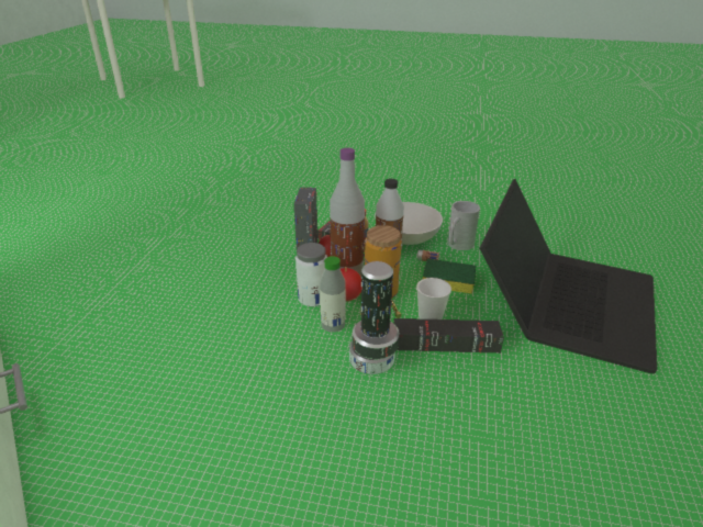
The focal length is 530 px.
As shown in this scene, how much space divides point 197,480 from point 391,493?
0.287 metres

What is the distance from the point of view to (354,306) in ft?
3.731

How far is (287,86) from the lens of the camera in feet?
8.638

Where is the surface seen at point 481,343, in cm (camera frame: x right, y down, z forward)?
(24.6, 15.1, 100.5)

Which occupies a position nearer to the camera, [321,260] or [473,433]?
[473,433]

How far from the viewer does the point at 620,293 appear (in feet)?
3.819

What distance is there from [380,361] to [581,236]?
0.753 metres

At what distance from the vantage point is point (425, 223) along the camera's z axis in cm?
141.2

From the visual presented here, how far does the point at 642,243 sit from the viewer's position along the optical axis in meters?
1.371

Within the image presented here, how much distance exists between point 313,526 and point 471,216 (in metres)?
0.808

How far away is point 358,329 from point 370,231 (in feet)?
0.778

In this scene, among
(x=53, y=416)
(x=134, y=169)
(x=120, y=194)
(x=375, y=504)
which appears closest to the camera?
(x=375, y=504)

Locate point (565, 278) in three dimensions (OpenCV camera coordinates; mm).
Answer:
(487, 34, 1211)

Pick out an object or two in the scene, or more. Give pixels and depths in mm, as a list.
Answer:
- mug (462, 225): 1297 mm
- box (449, 335): 999 mm
- can (376, 345): 932 mm
- laptop (569, 293): 1163 mm

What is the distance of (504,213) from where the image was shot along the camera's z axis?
112.5 cm

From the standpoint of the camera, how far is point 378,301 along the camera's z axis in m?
0.897

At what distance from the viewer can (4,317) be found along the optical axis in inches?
43.22

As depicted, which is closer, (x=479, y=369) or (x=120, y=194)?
(x=479, y=369)
